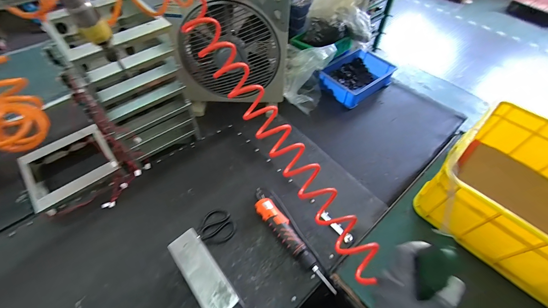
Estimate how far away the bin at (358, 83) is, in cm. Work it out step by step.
Opposite edges: (336, 100), (392, 64)
Real span across the line of sight ≈ 29.0 cm
Span in the image = √((392 - 336)² + (100 - 64)²) = 67 px
Focal length ≈ 260 px
Depth = focal length × real span / span in the image = 260 × 29.0 / 67 = 112.5 cm
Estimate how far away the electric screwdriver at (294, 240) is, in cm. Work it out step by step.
Opposite edges: (255, 190), (335, 294)
Real span across the line of sight ≈ 36.0 cm
Span in the image = √((335 - 255)² + (294 - 190)²) = 131 px
Depth = focal length × real span / span in the image = 260 × 36.0 / 131 = 71.5 cm
